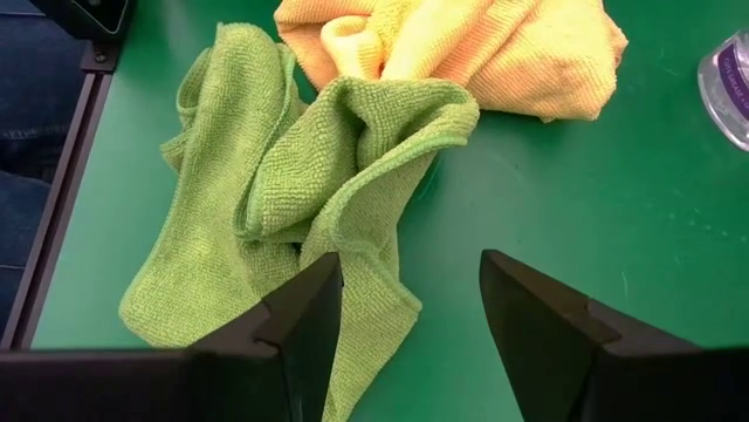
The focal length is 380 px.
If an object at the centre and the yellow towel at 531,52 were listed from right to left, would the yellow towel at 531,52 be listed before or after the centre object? before
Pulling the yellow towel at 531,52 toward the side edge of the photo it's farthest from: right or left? left
